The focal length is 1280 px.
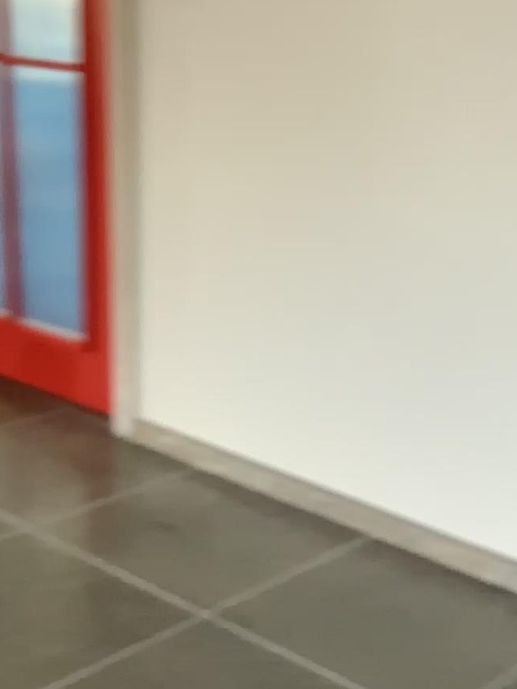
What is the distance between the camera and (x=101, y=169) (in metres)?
3.94

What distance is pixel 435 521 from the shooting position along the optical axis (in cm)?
334

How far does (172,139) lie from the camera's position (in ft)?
12.4

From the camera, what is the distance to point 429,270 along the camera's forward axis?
127 inches

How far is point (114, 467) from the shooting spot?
151 inches

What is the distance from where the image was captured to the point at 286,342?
11.9 feet

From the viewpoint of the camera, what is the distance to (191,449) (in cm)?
394

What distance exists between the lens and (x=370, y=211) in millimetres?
3326

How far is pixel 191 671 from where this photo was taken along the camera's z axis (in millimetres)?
2751
